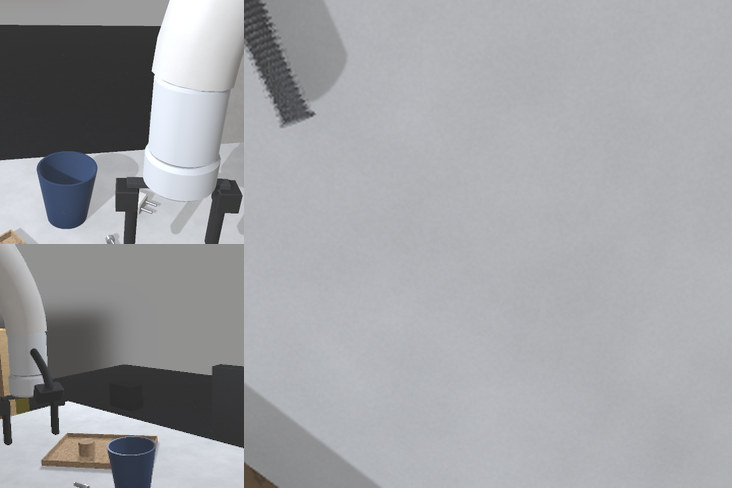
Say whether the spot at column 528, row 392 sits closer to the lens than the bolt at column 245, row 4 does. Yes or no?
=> No.
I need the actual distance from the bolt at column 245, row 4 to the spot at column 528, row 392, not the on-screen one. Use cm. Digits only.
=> 10
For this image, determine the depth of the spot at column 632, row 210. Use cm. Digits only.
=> 19
